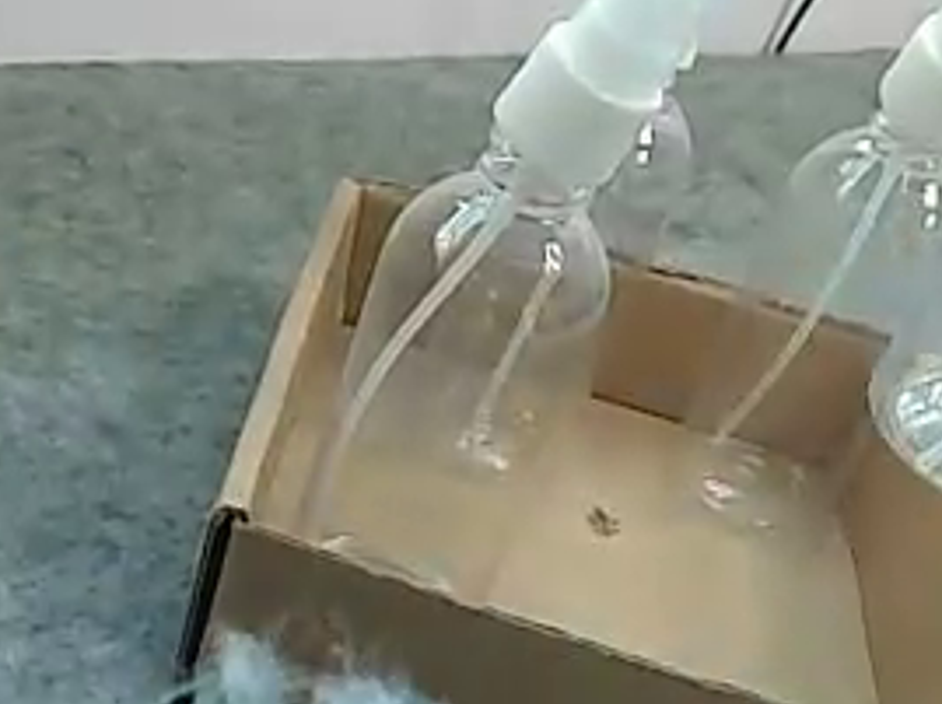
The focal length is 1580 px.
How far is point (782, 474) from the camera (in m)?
0.40
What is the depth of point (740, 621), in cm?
35.7
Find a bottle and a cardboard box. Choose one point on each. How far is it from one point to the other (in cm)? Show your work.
Bottle: at (488, 285), depth: about 27.4 cm
Cardboard box: at (660, 695), depth: about 27.9 cm
Difference in the image plane: about 7.8 cm
Depth difference = 27.9 - 27.4 = 0.5 cm
Total distance = sqrt(difference in the image plane^2 + depth difference^2) = sqrt(7.8^2 + 0.5^2) = 7.8 cm
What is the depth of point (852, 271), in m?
0.36
